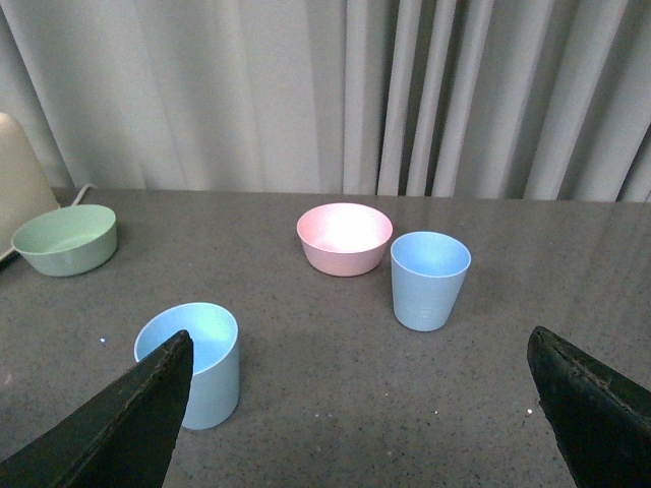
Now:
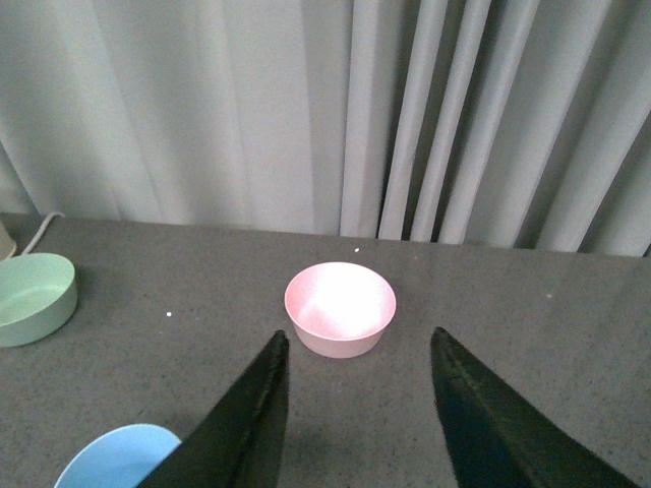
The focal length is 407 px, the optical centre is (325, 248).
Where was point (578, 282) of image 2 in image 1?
[556, 221]
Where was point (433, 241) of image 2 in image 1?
[427, 195]
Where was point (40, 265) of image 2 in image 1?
[83, 216]
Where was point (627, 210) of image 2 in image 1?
[597, 158]
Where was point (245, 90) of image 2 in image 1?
[257, 62]
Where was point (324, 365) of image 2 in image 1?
[333, 282]
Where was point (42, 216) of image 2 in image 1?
[78, 188]
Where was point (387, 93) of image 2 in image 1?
[378, 57]
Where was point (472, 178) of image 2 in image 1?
[457, 132]
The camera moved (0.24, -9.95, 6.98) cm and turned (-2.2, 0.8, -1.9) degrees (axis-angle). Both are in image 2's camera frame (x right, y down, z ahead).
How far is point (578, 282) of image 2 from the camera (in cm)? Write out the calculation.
Match in image 1: (556, 221)
Lens distortion: small
Corrected for the turn = (556, 221) rotated by (2.2, -0.8, 1.9) degrees = (550, 213)
Parallax in y = 213 − 282 = -69 px
Pixels from centre = 213 − 248 = -35 px
Depth = (focal length × move down − pixels from centre × move ahead) / parallax = (407 × (-9.95) − (-35) × 6.98) / (-69) = (-4049.65 − (-244.3)) / (-69) = -3805.35 / (-69) = 55.1 cm
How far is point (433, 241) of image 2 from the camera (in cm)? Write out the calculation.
Match in image 1: (427, 195)
Lens distortion: small
Corrected for the turn = (427, 195) rotated by (2.2, -0.8, 1.9) degrees = (423, 183)
Parallax in y = 183 − 241 = -58 px
Pixels from centre = 183 − 248 = -65 px
Depth = (focal length × move down − pixels from centre × move ahead) / parallax = (407 × (-9.95) − (-65) × 6.98) / (-58) = (-4049.65 − (-453.7)) / (-58) = -3595.95 / (-58) = 62.0 cm
